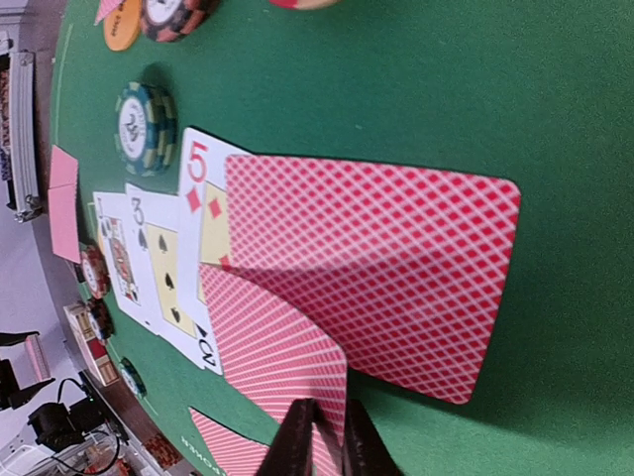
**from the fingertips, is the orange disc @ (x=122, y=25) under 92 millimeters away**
nope

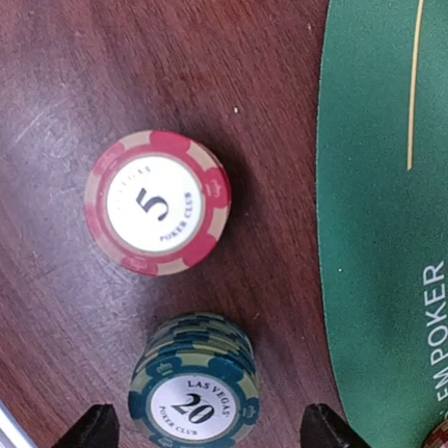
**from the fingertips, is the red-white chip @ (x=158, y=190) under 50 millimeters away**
nope

